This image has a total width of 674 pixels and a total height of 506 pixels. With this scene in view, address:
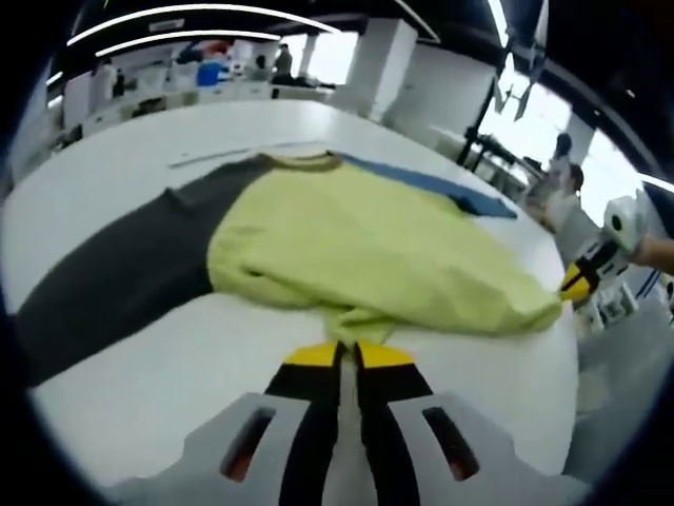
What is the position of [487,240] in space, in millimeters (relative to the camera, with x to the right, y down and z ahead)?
(199, -10, 270)

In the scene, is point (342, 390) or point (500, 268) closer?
point (342, 390)

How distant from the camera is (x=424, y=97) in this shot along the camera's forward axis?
3.562m

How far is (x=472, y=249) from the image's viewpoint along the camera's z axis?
238mm

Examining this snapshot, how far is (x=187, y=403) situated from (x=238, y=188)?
20.1 centimetres

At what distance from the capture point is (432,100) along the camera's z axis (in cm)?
350.4

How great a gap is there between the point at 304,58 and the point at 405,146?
5773mm

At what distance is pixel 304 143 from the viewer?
0.376 metres

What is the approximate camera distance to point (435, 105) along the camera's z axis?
352.1 cm

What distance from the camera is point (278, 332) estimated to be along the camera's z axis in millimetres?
120

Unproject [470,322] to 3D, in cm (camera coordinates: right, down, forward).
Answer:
(9.8, 5.8, 14.8)

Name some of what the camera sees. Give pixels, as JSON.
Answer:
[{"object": "round white table", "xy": [158, 380]}]

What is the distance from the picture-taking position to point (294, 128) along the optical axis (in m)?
0.447

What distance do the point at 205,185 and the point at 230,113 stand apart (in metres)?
0.455

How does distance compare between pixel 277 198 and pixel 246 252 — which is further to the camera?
pixel 277 198

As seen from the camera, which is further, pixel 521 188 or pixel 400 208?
pixel 521 188

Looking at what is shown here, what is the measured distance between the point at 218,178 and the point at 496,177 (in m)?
2.295

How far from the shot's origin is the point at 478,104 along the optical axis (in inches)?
118.38
